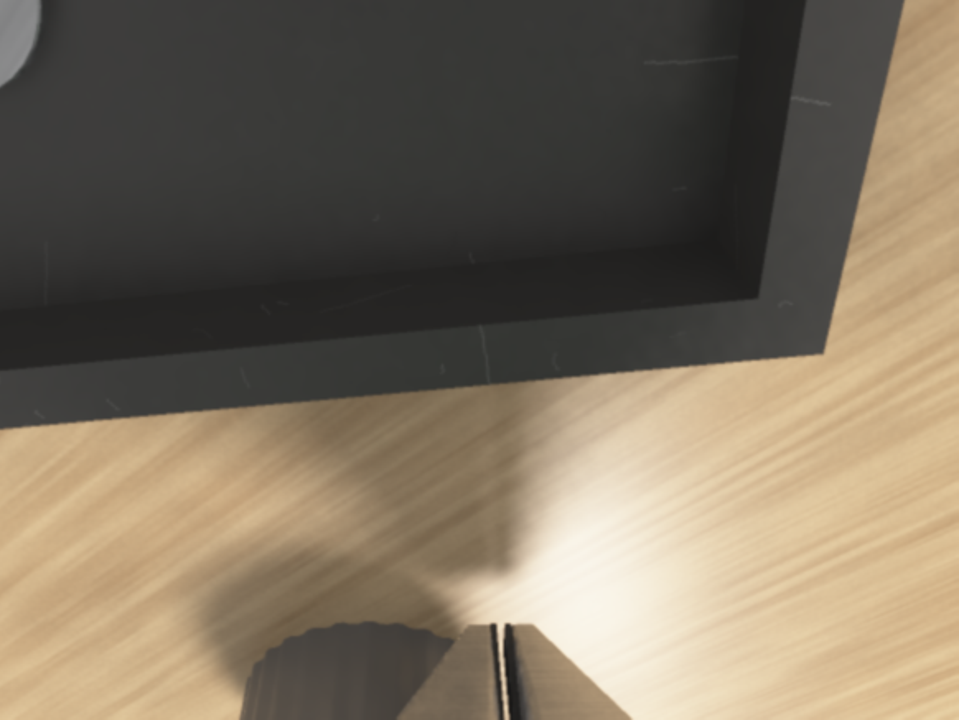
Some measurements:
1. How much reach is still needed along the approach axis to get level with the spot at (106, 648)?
The approach depth from the fingertips to the spot at (106, 648) is about 0.2 in.
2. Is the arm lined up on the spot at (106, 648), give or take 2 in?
no
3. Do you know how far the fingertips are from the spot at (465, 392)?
The distance separating the spot at (465, 392) from the fingertips is 1.7 in.
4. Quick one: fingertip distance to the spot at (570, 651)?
The spot at (570, 651) lies roughly 0.8 in from the fingertips.
